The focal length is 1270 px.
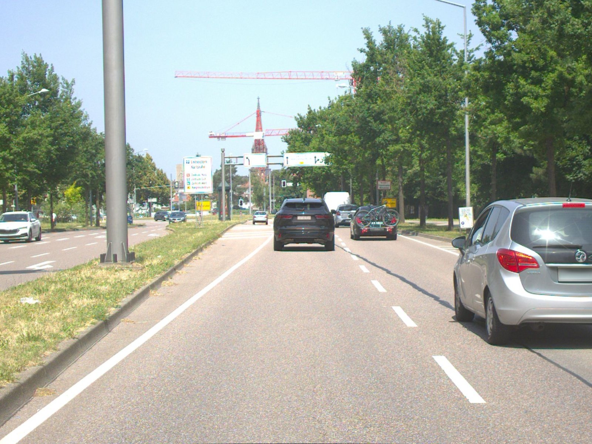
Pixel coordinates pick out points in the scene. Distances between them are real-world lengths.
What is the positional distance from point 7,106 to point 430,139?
27705mm

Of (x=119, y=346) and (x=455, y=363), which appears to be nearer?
(x=455, y=363)

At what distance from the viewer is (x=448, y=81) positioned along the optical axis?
55746 mm

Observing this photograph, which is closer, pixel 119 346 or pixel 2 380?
pixel 2 380

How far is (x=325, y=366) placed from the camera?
11881 mm

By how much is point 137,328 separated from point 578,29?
47.2ft

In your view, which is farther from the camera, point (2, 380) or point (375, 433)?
point (2, 380)

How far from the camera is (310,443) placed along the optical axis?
8.10 metres

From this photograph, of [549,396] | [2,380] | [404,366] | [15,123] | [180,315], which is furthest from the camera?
[15,123]

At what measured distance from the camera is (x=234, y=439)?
830 cm

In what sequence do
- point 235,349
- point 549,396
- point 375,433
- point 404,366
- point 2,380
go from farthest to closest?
1. point 235,349
2. point 404,366
3. point 549,396
4. point 2,380
5. point 375,433

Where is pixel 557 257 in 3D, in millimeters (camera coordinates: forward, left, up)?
(12544, -2581, -351)

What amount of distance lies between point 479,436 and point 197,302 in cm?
1081

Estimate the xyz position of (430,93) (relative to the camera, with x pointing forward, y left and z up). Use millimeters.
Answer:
(55834, -5944, 5601)

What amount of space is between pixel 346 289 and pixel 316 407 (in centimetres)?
1235

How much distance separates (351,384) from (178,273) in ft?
45.1

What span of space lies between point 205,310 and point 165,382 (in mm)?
6832

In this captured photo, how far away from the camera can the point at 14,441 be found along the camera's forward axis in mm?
7997

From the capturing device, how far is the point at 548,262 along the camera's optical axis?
12598 millimetres

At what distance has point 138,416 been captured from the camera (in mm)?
8964

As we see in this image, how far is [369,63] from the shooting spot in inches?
3047

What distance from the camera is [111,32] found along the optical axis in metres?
24.5

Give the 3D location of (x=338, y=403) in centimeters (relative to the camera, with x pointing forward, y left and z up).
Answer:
(982, -33, -139)
